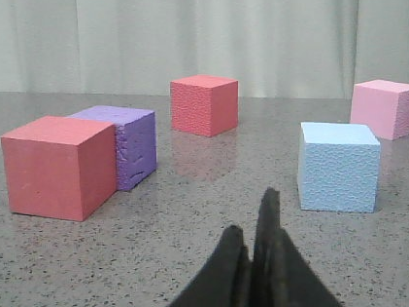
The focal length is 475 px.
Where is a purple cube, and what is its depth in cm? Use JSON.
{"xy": [126, 144], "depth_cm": 40.3}
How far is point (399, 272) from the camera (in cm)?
31.1
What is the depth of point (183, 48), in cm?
77.0
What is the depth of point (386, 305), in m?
0.278
